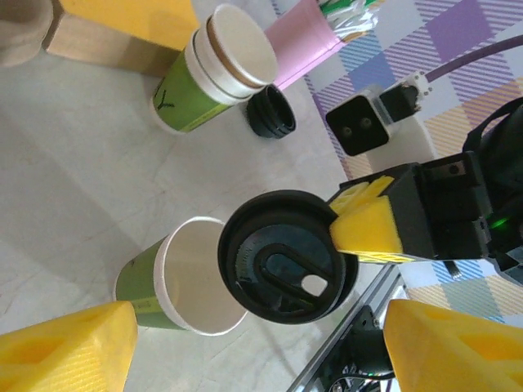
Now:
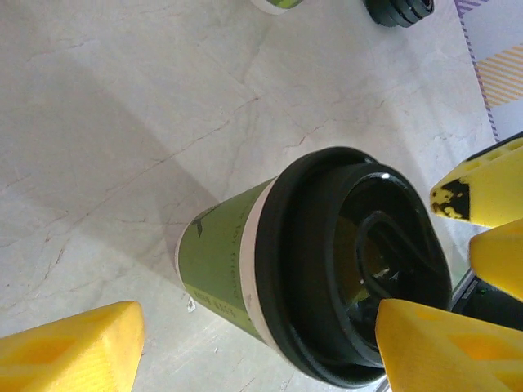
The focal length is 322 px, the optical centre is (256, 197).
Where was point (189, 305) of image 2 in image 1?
hidden
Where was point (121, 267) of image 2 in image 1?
[54, 315]
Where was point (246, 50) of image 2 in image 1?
[156, 159]
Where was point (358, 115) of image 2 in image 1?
[244, 200]
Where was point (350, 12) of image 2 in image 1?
[237, 130]
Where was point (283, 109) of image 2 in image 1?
[184, 198]
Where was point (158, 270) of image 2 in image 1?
hidden
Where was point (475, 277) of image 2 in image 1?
[351, 321]
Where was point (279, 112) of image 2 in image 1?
[181, 201]
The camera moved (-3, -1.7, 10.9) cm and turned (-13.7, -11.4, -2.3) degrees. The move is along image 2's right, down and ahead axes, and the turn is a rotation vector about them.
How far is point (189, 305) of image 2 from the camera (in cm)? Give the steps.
Match in image 1: hidden, so can't triangulate
Estimated depth ≈ 20.1 cm
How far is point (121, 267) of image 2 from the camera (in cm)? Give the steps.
Match in image 1: (54, 315)
Lens distortion: small
Corrected for the turn = (54, 315) rotated by (13.7, 11.4, 2.3) degrees = (139, 221)
Parallax in y = 221 - 267 = -46 px
Pixels from centre = 221 - 197 = 24 px
Depth = (focal length * move down - pixels from centre * move ahead) / parallax = (322 * (-1.7) - 24 * 10.9) / (-46) = (-547.4 - 261.6) / (-46) = -809 / (-46) = 17.6 cm
